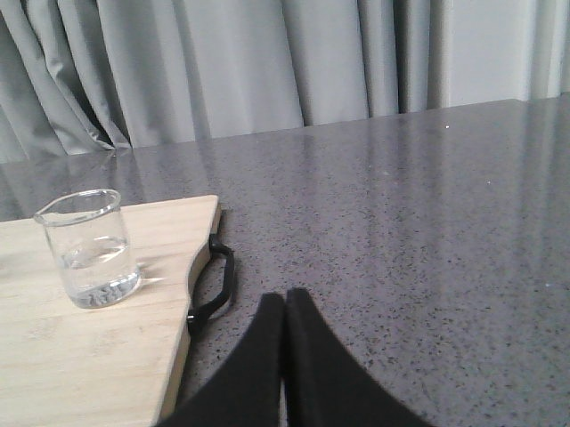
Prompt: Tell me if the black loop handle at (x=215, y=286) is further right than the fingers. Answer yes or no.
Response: No.

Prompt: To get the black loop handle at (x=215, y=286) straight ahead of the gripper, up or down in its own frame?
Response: Down.

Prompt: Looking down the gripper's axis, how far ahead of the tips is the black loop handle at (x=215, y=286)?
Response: 6.8 inches.

